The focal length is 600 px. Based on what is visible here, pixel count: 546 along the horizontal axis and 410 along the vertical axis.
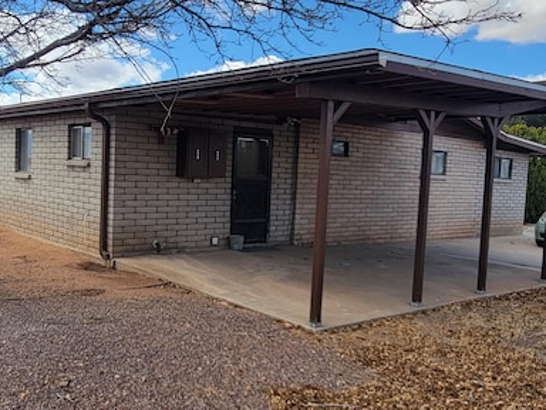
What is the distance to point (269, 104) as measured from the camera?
801 centimetres

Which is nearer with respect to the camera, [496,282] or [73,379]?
[73,379]

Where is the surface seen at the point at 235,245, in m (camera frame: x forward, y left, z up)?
(9.76, 0.63, -0.67)

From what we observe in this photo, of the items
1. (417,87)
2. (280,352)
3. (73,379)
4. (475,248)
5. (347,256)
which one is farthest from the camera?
(475,248)

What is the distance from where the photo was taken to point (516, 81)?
22.0 feet

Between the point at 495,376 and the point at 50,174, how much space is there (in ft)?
25.9

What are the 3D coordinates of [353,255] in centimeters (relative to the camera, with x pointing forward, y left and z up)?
(1018, -134, -85)

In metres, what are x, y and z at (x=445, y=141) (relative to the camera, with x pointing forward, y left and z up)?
(13.66, -3.82, 1.41)

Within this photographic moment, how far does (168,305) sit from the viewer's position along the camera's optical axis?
6096 millimetres

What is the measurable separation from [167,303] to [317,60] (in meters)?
2.89

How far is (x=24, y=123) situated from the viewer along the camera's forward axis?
10831 millimetres

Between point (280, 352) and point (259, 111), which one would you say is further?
point (259, 111)

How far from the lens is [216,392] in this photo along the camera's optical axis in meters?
3.82

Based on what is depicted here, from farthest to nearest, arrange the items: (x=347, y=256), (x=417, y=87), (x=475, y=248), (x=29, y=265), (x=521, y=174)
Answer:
(x=521, y=174)
(x=475, y=248)
(x=347, y=256)
(x=29, y=265)
(x=417, y=87)

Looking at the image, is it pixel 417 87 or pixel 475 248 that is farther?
pixel 475 248

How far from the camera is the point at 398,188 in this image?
12.6 metres

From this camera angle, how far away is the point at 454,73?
581 centimetres

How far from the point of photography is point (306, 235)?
10988 millimetres

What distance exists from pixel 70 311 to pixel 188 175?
3.74 metres

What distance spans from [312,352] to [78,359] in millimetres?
1860

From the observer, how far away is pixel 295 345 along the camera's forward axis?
5.05m

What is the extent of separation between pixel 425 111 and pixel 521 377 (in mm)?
3049

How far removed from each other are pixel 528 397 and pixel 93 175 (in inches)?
262
